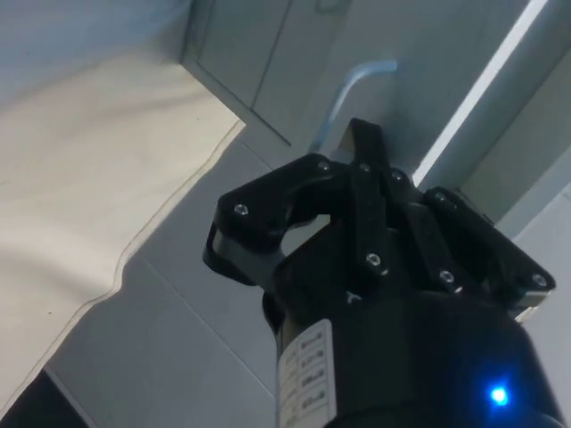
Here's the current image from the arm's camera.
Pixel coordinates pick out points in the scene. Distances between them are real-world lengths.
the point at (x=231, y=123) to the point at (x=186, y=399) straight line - 88.1 centimetres
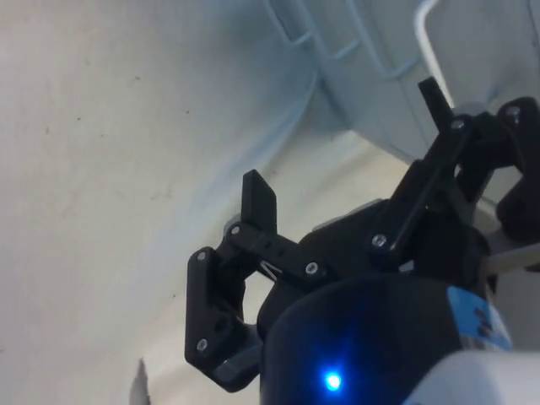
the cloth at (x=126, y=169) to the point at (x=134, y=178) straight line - 1.3 centimetres
